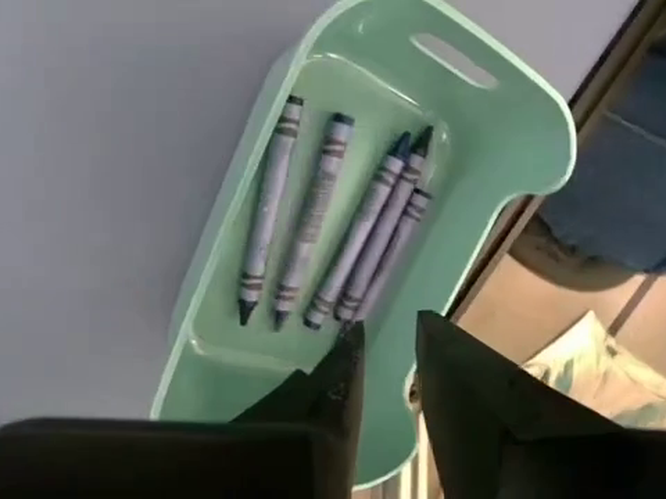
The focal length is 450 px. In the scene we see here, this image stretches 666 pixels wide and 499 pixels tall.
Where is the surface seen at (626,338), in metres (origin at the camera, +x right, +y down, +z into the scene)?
(1.227, 0.374, 1.848)

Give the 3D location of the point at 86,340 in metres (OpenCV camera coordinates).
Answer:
(-0.094, 0.035, 0.171)

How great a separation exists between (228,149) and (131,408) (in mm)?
117

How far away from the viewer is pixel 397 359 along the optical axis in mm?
190

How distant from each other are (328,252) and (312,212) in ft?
0.070

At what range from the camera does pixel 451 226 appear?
0.185 meters

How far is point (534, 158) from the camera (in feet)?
0.515

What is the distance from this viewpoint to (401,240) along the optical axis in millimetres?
195

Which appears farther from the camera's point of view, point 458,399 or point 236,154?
point 236,154

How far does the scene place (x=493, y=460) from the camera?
62 millimetres

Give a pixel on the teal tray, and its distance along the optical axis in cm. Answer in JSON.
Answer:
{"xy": [498, 125], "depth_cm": 16.2}

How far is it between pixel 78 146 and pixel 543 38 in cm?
19.5

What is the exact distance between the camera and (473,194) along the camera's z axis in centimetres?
18.0

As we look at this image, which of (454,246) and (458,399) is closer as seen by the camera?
(458,399)

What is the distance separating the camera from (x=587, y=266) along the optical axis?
605mm

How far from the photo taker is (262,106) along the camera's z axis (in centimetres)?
13.8

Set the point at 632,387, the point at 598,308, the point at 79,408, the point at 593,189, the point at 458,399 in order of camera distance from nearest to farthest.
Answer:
the point at 458,399 < the point at 79,408 < the point at 593,189 < the point at 632,387 < the point at 598,308

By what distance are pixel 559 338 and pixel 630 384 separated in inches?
11.29
